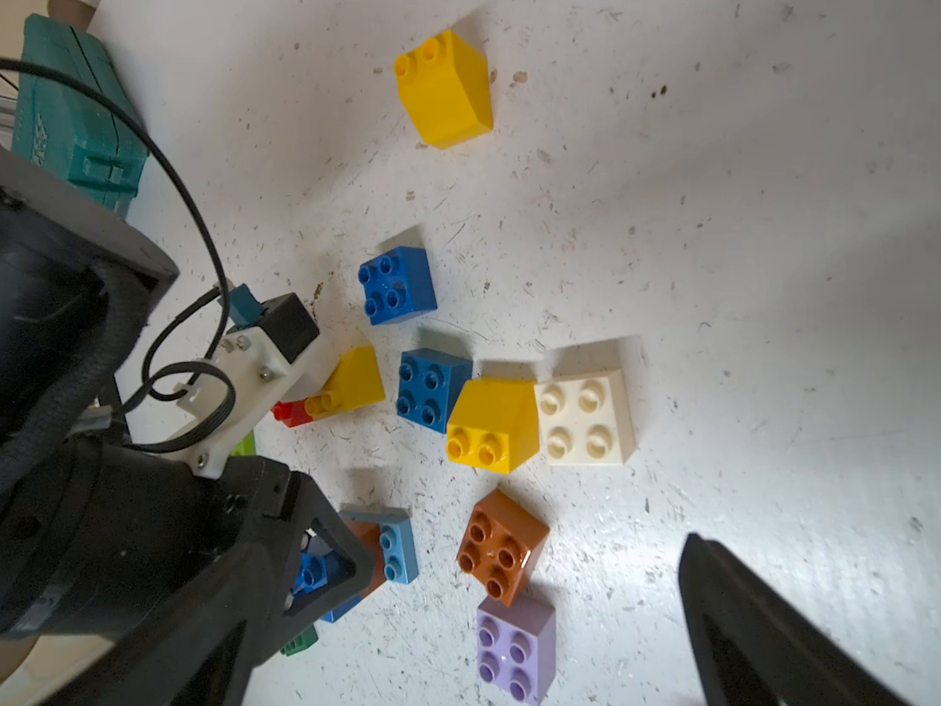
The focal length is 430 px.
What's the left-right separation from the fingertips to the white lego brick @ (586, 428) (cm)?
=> right 4.5 cm
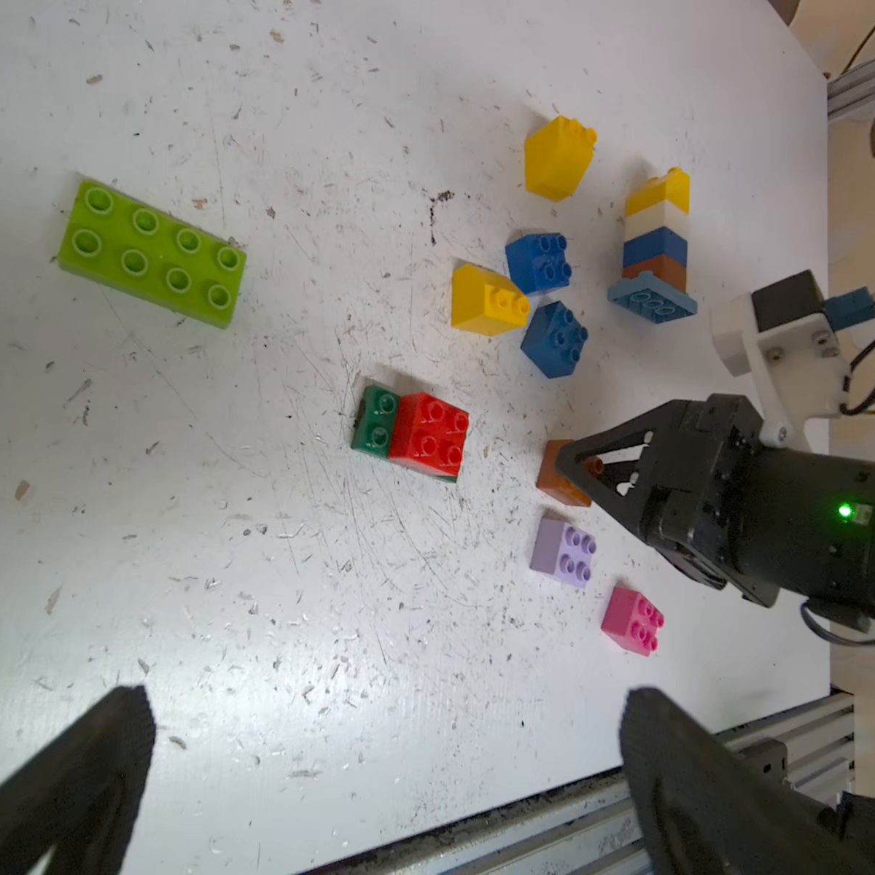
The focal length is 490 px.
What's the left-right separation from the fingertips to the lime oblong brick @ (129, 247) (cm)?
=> left 9.8 cm
